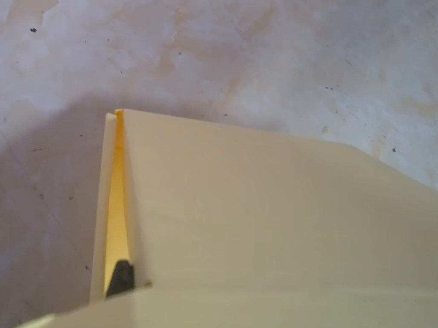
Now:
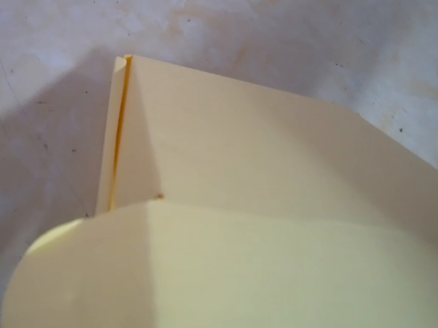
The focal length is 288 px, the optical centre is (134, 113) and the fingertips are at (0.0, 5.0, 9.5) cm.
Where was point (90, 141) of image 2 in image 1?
[87, 188]
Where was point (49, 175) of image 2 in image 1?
[47, 227]
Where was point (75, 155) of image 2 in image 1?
[73, 203]
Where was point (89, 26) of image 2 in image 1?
[81, 66]
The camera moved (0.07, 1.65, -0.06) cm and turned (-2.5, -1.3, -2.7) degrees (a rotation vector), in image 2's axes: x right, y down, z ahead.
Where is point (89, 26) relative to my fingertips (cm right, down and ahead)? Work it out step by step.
Match in image 1: (81, 66)
Lens distortion: small, but non-square pixels can throw off triangulation
Depth ≈ 20.5 cm
Right of the camera ≈ -3.2 cm
Down from the camera ≈ -5.8 cm
Offset = (right, down, depth) - fingertips = (-3.2, -5.8, 20.5) - (0.0, 5.0, 9.5) = (-3.2, -10.8, 11.0) cm
Is that point where the fingertips would close? no
